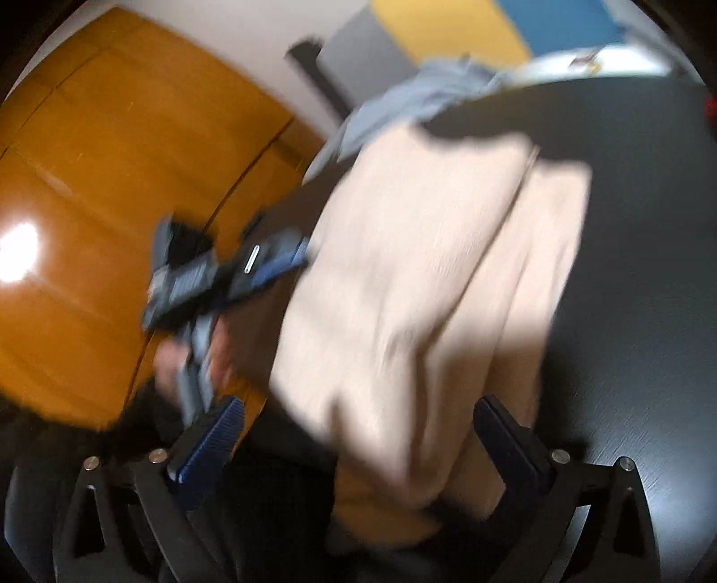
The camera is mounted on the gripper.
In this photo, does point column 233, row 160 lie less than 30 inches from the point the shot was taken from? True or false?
False.
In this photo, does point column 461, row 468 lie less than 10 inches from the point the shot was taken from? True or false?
True.
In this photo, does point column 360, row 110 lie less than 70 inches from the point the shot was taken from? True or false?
True.
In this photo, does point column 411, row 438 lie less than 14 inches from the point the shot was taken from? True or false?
True.
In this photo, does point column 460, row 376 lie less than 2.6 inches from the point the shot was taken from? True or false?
False.
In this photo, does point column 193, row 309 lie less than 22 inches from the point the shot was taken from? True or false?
True.
